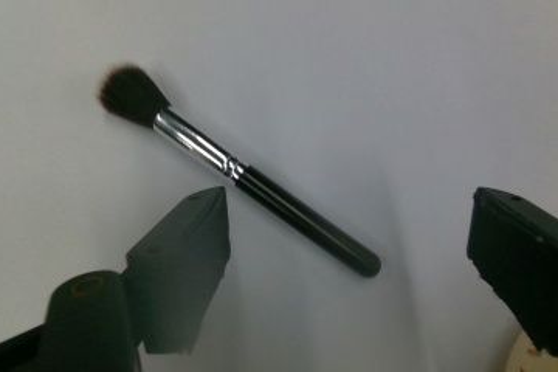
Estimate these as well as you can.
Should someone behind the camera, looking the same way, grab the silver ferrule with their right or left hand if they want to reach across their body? Right
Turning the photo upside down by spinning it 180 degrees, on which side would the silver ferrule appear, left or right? Right
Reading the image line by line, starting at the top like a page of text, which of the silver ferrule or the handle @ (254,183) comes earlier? The silver ferrule
